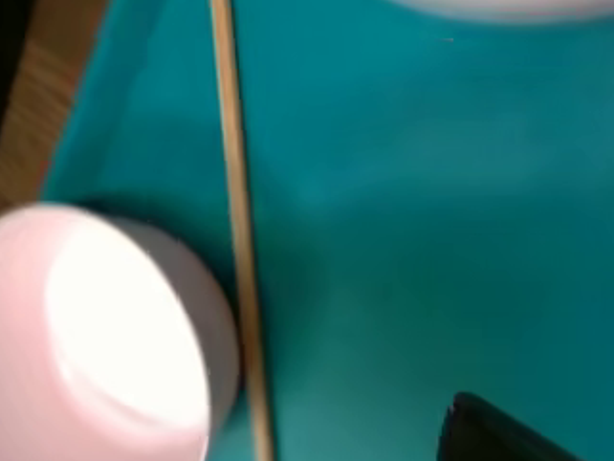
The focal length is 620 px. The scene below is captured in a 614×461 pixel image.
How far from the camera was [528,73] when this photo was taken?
19.7 cm

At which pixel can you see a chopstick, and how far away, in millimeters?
(234, 199), 230 millimeters

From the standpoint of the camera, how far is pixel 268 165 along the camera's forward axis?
0.746 ft

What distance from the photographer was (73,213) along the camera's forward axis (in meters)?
0.198

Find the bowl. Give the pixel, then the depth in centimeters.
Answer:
[96,372], 26.5 centimeters

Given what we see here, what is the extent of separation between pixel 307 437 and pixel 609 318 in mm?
109

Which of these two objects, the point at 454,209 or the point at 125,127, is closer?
the point at 454,209

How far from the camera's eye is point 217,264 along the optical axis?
0.239 m

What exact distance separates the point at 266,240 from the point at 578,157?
4.08 inches

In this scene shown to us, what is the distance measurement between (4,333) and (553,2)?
0.230m

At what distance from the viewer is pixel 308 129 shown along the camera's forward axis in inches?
8.69

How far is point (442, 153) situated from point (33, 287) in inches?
6.71

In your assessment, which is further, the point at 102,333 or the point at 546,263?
the point at 102,333

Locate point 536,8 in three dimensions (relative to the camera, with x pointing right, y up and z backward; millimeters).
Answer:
(66, 65, -191)

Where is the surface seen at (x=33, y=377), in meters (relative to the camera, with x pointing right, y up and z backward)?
(-0.117, -0.064, -0.255)

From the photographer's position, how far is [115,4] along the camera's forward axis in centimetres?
22.5

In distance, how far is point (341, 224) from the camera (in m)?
0.222

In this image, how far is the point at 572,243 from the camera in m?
0.201

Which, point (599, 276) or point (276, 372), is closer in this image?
point (599, 276)
